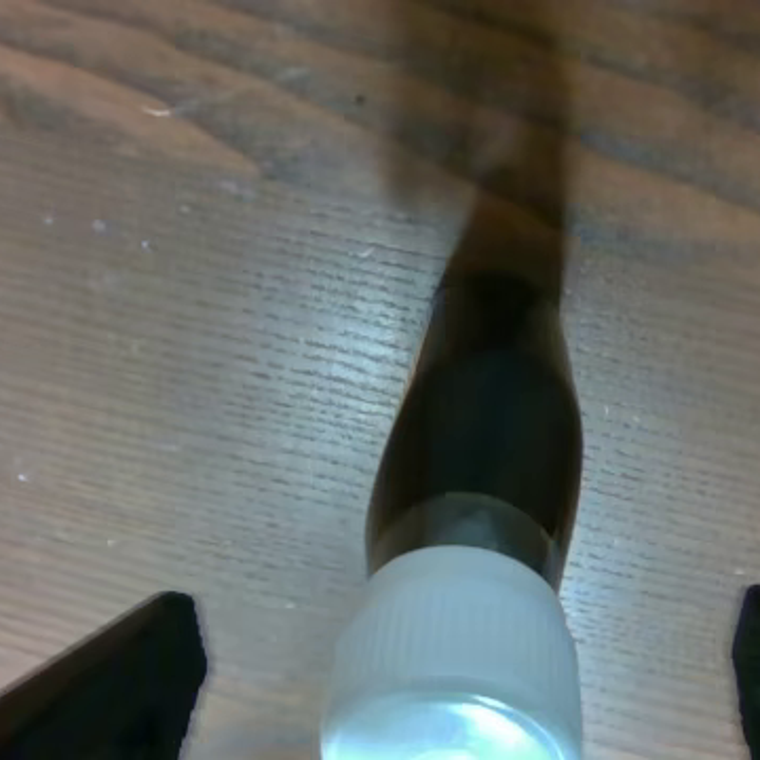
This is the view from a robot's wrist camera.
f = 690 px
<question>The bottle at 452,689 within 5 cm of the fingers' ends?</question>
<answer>yes</answer>
